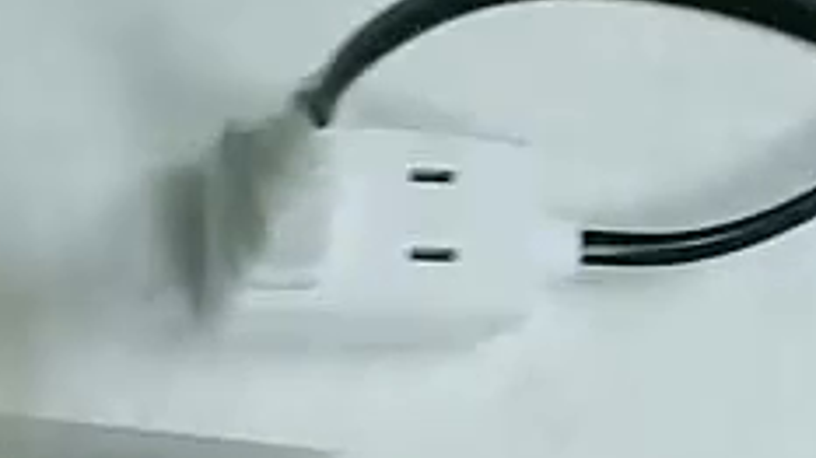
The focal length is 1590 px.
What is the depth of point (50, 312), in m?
0.244
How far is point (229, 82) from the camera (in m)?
0.256
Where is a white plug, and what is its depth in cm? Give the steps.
Position in the image: (341, 235)
Edges: (199, 224), (577, 241)
Apparent span = √((577 - 199)² + (241 - 224)²) = 378 px
Real span ≈ 5.8 cm
Depth = focal length · real span / apparent span = 1590 · 5.8 / 378 = 24.4 cm
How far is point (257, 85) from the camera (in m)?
0.256
